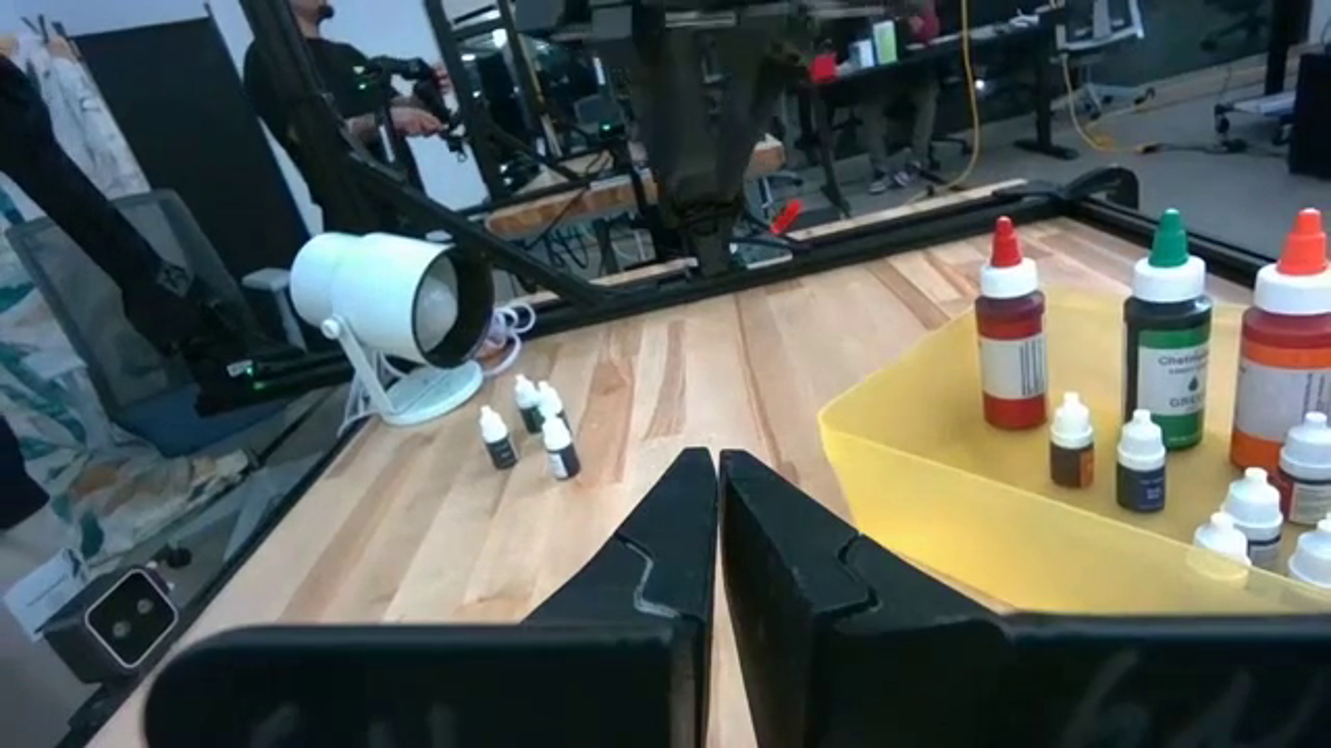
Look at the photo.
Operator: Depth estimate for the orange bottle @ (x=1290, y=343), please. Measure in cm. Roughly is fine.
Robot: Roughly 28cm.
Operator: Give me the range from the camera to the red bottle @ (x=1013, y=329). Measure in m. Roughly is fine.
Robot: Close to 0.36m.
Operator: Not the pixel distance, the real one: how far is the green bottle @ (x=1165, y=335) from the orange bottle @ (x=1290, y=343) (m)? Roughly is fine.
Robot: About 0.04m.
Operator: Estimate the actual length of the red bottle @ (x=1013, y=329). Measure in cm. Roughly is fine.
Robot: 12cm.
